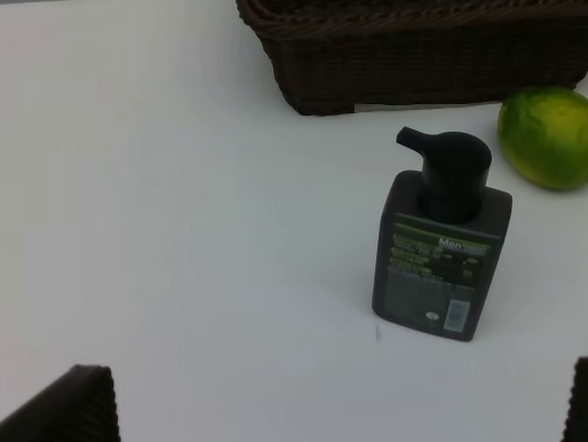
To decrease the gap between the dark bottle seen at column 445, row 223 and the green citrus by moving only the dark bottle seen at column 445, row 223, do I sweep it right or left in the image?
right
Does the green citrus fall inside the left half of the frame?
no
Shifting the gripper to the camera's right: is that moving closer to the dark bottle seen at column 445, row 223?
yes
